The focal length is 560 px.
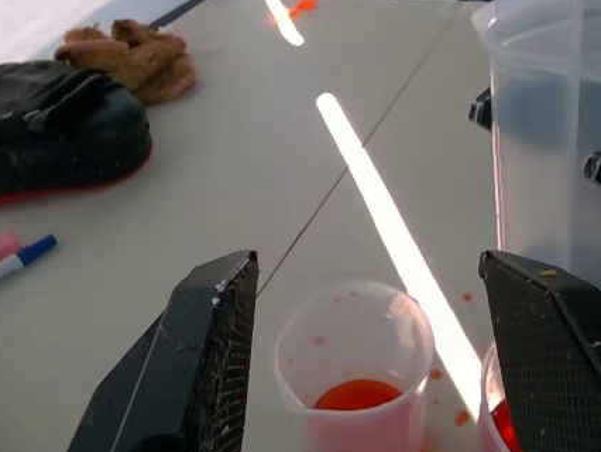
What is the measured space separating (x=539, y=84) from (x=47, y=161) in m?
0.463

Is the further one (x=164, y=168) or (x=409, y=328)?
(x=164, y=168)

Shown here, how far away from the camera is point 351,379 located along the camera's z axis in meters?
0.323

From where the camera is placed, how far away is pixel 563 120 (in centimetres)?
12.4

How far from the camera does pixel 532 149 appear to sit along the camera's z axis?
0.138 metres

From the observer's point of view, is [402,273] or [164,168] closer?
[402,273]

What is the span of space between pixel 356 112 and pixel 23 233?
13.13 inches

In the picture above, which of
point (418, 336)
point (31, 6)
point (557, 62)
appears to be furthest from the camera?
point (31, 6)

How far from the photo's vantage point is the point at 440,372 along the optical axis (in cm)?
33.4

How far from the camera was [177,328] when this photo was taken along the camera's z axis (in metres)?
0.071

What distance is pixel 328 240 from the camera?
0.436m

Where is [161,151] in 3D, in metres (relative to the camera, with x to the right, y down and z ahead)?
(-0.139, -0.074, 0.565)

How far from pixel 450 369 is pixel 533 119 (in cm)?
23.5

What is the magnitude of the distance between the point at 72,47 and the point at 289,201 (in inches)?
12.29

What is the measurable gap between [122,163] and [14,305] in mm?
161

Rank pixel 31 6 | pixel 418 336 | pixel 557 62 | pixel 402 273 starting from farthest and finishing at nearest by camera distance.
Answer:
1. pixel 31 6
2. pixel 402 273
3. pixel 418 336
4. pixel 557 62

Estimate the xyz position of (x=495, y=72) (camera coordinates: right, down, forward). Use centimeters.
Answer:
(4.9, -3.8, 13.8)

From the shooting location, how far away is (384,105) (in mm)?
575

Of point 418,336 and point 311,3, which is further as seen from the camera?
point 311,3

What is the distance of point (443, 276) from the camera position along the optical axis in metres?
0.391

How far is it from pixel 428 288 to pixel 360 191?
0.402 feet

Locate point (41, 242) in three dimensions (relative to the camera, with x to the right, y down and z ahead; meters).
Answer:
(-0.215, 0.014, 0.469)

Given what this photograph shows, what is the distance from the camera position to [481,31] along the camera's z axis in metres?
0.132
